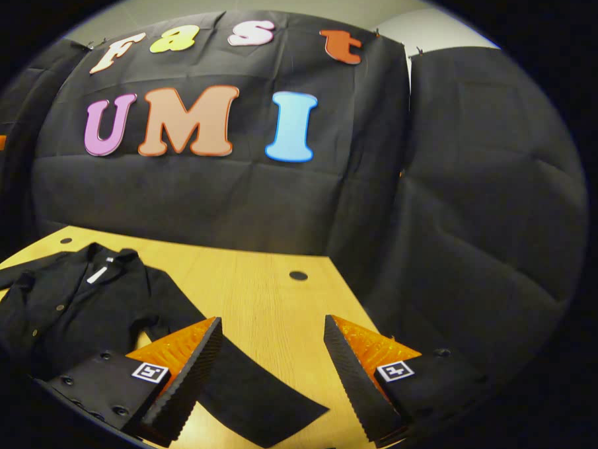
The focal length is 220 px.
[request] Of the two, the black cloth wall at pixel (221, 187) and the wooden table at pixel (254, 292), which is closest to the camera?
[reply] Going with the wooden table.
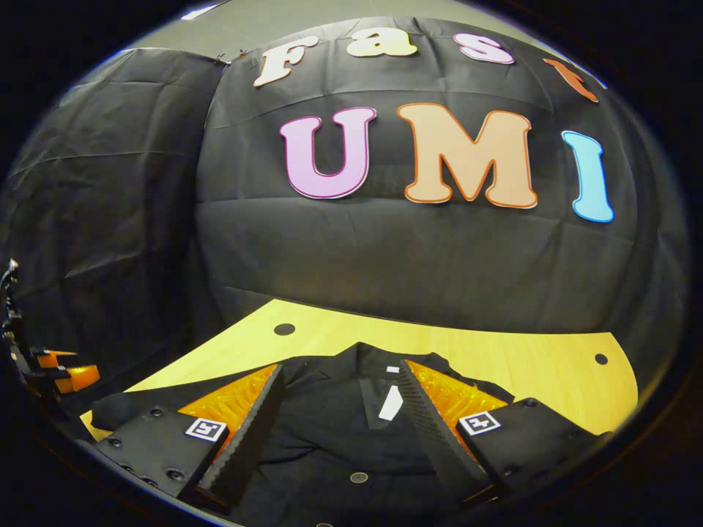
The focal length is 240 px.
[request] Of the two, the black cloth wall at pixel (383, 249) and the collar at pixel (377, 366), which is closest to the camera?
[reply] Going with the collar.
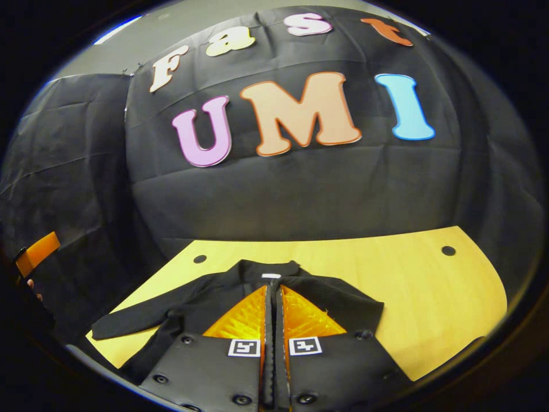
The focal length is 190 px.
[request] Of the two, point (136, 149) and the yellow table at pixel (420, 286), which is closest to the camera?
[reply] Going with the yellow table at pixel (420, 286).
